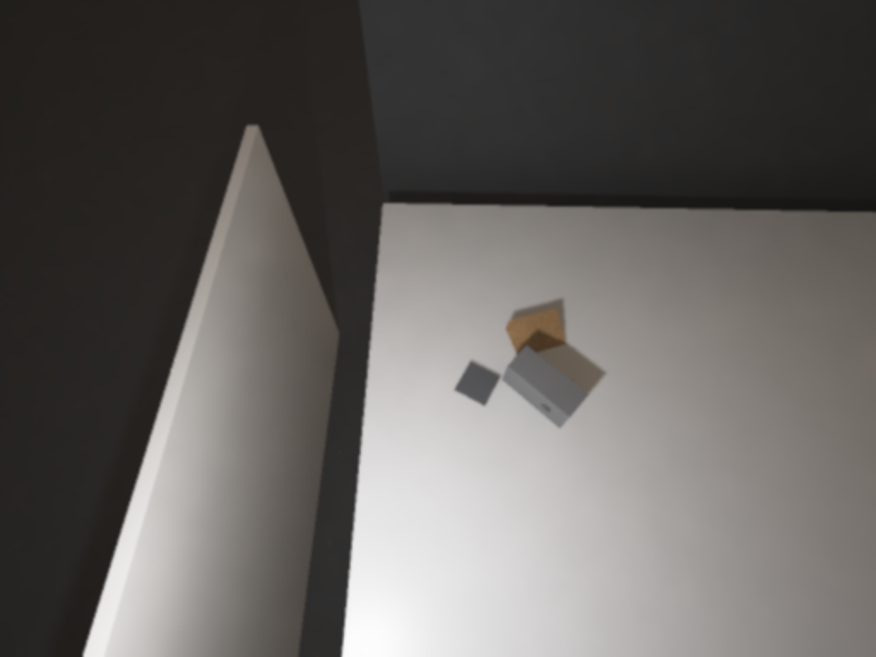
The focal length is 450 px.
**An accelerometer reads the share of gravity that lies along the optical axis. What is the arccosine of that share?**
28 degrees

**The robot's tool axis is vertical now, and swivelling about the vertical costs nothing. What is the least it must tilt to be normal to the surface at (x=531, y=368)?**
1 degree

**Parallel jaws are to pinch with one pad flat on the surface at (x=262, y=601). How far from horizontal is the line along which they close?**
0 degrees

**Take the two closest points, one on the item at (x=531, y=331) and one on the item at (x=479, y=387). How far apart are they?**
2.1 inches

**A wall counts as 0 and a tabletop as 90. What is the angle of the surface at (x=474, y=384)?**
90 degrees

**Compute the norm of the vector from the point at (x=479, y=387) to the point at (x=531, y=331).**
5.6 inches

